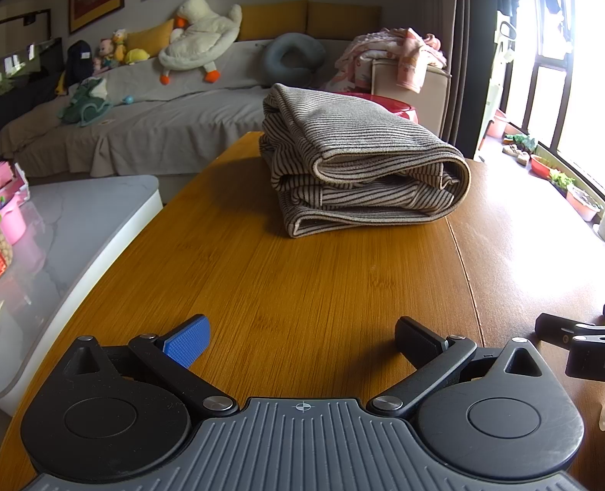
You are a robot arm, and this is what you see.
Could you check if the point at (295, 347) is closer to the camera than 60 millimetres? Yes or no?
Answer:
no
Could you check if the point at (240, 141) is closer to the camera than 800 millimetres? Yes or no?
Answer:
yes
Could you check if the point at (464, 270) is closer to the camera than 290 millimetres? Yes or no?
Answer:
yes
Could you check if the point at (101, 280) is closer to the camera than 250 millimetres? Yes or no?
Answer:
yes
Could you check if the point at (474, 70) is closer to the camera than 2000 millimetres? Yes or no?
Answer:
yes
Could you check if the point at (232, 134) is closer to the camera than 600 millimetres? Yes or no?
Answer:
no
